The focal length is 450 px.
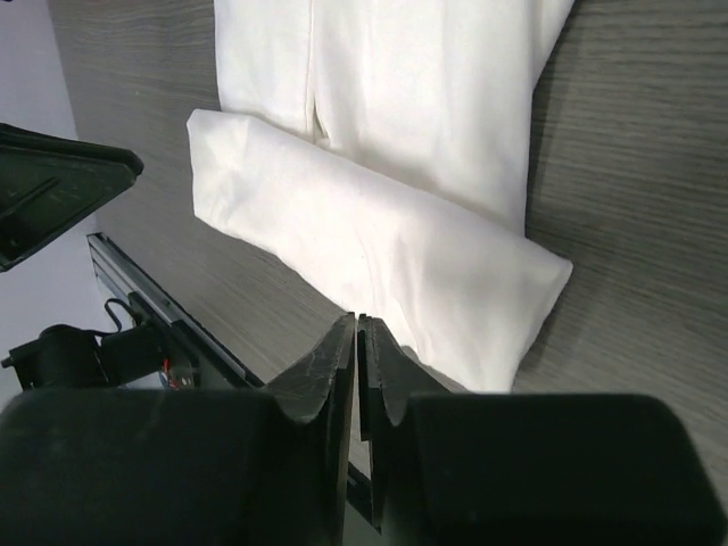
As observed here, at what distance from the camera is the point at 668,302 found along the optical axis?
0.140 metres

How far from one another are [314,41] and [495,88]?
0.099m

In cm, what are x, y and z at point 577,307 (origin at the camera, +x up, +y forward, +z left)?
(-1.3, 16.3, -7.8)

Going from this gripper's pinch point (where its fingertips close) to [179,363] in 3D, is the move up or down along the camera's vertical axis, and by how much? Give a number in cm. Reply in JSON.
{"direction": "down", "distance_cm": 8.9}

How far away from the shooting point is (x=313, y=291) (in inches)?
11.34

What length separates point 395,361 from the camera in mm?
99

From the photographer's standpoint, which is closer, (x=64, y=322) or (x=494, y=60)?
(x=494, y=60)

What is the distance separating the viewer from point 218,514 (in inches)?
1.35

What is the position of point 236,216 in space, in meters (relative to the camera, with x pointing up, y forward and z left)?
(0.034, 0.269, 0.078)

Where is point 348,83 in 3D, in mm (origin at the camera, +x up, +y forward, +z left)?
(83, 196, 8)

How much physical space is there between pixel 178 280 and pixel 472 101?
1.327ft

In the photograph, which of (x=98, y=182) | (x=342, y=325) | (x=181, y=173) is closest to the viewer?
(x=342, y=325)

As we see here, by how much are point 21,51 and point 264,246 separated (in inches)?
23.95

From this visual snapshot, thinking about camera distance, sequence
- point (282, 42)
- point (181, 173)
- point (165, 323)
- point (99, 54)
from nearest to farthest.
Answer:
point (282, 42) → point (181, 173) → point (99, 54) → point (165, 323)

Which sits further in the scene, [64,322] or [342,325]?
[64,322]

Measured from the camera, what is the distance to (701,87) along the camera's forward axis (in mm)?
120

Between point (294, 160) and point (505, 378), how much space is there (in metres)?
0.142

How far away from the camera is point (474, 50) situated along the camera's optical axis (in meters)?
0.147

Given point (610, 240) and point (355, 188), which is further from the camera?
point (355, 188)

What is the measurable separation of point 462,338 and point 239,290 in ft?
0.803

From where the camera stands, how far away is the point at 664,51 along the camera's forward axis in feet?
0.407

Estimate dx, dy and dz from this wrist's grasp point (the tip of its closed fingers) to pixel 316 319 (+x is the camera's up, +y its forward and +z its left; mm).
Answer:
(-13, 145, 30)

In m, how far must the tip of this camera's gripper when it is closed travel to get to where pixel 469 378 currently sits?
0.056

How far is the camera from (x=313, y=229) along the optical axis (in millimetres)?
225

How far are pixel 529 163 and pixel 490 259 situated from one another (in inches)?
1.52

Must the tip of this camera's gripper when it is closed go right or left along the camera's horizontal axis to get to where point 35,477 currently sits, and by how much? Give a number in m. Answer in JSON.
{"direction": "left", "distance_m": 0.020}

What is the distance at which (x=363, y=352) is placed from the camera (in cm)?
11.5
